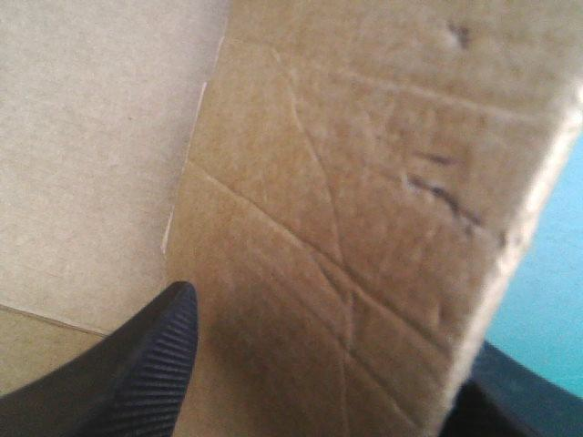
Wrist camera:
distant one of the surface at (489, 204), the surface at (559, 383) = The surface at (559, 383)
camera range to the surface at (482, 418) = 7.1 centimeters
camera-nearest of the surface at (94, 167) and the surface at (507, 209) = The surface at (507, 209)
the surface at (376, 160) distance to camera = 8.3 centimeters
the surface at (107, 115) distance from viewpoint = 16.1 centimeters
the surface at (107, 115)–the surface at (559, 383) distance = 20.0 centimeters
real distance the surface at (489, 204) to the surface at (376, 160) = 2.3 centimeters
